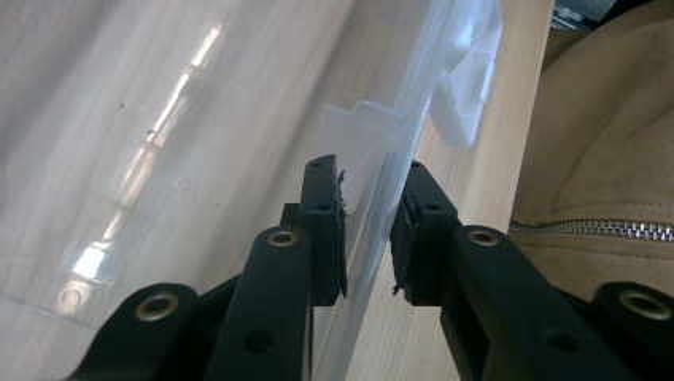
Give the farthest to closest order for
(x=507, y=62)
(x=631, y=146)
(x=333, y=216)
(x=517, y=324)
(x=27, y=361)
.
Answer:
(x=507, y=62) > (x=631, y=146) > (x=27, y=361) > (x=333, y=216) > (x=517, y=324)

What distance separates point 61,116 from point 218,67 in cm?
7.9

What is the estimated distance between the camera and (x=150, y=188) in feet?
0.544

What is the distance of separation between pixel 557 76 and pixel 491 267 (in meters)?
0.231

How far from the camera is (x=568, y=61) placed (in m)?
0.240

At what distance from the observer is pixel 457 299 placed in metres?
0.076

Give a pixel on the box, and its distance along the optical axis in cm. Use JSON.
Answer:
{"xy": [374, 208], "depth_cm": 8.6}

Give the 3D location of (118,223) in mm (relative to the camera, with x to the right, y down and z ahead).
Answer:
(-102, 15, 160)

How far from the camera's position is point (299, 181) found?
180mm

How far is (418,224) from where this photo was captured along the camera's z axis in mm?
79

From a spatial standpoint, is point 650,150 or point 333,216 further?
point 650,150

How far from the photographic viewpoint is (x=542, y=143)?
22.4 cm

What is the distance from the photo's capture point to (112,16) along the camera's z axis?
7.18 inches

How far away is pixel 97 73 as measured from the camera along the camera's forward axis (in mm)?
174

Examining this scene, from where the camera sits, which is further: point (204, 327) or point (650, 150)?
point (650, 150)

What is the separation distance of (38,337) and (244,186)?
0.106 meters

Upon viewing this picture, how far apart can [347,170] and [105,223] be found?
0.430 ft

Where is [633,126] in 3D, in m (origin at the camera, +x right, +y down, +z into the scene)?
(0.155, -0.034, 0.179)
